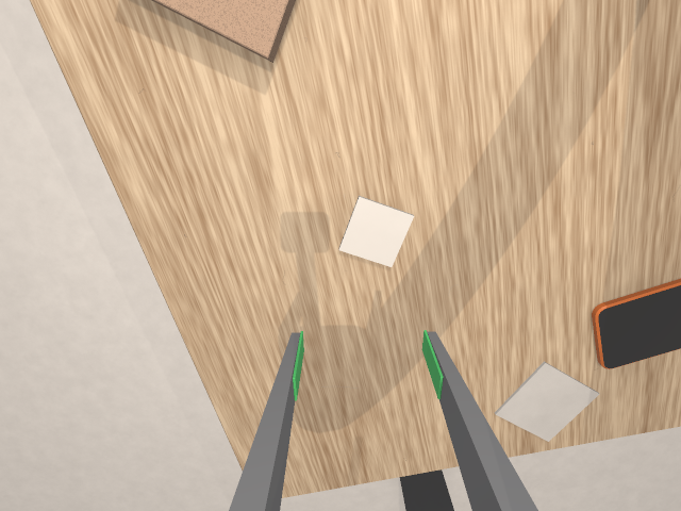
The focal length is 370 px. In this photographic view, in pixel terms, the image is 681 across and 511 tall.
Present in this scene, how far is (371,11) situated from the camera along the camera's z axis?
0.260m

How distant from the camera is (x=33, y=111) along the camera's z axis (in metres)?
1.087

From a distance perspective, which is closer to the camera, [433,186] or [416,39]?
[416,39]

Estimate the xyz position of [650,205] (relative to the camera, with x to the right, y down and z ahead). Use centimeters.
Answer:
(26.8, -4.3, 31.7)

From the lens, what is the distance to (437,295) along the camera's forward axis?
34.4cm

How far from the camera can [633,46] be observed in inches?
10.72

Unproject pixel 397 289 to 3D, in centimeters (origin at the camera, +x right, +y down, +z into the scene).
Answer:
(5.3, 3.1, 34.1)

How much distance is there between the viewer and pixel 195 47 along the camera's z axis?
0.266 metres

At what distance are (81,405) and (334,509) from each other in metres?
1.215

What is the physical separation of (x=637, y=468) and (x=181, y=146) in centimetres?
232.1

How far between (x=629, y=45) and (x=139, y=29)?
14.06 inches

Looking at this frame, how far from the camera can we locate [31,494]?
166.3 cm

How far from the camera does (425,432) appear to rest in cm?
40.6

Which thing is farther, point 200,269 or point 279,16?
point 200,269

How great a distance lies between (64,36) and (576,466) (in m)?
2.217

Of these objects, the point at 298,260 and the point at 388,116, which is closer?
the point at 388,116

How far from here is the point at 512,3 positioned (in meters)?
0.261
